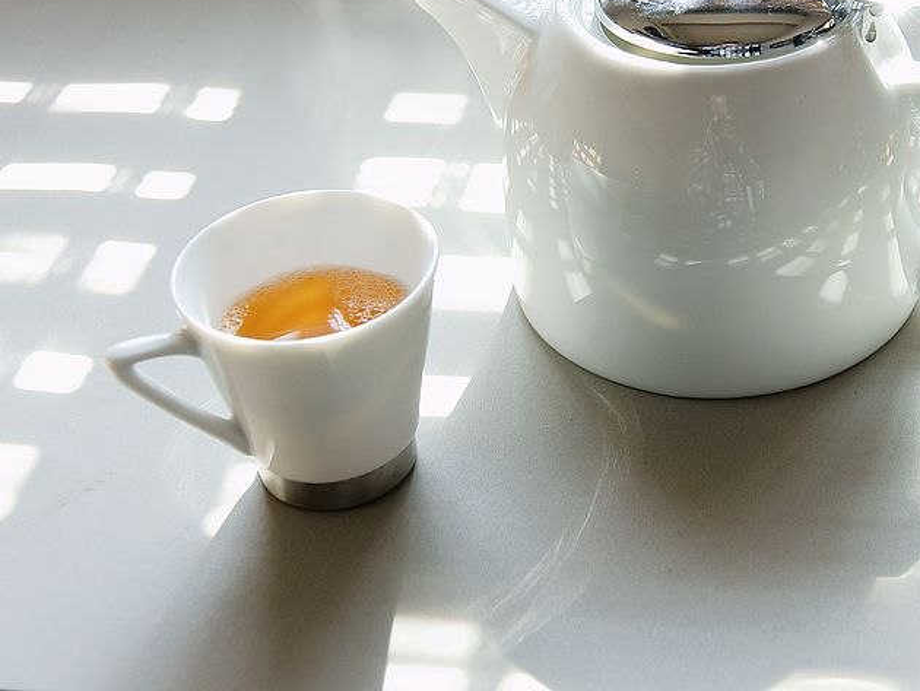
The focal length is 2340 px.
<question>Determine the physical width of the white ceramic cup at pixel (x=307, y=383). Measure in meters.</question>
<answer>0.096 m.</answer>
<question>please estimate depth for the white ceramic cup at pixel (x=307, y=383)
Measure in meters.</question>
<answer>0.692 m.</answer>
